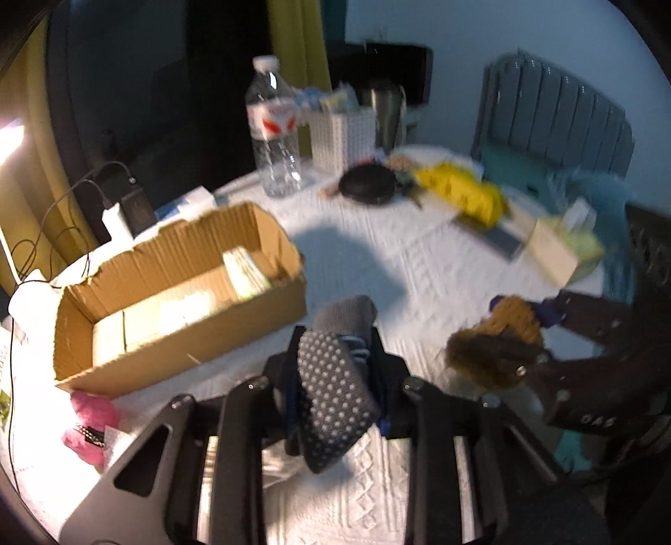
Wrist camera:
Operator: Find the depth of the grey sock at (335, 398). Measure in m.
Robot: 0.075 m
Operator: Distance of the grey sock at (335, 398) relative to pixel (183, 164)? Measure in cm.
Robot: 84.7 cm
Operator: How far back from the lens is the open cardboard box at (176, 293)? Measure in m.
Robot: 0.252 m
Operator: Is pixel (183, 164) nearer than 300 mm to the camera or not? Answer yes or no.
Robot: no
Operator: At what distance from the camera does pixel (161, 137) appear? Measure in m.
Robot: 0.561 m
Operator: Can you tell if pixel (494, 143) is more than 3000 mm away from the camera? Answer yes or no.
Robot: no
